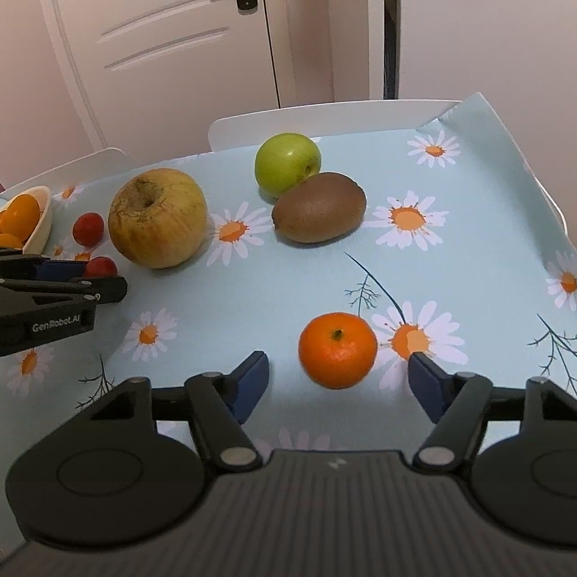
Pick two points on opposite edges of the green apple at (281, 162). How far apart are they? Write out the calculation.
True size ~ 5.3 cm
Endpoints: (255, 178), (314, 143)
Apparent size = sqrt((314 - 255)**2 + (178 - 143)**2) = 69 px
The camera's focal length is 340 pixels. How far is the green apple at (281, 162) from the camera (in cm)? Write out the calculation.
Distance from the camera = focal length * true size / apparent size = 340 * 5.3 / 69 = 26.1 cm
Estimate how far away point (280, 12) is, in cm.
83.7
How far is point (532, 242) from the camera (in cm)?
22.3
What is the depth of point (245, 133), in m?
0.319
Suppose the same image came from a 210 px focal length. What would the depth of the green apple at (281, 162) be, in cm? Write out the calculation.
Distance from the camera = focal length * true size / apparent size = 210 * 5.3 / 69 = 16.1 cm
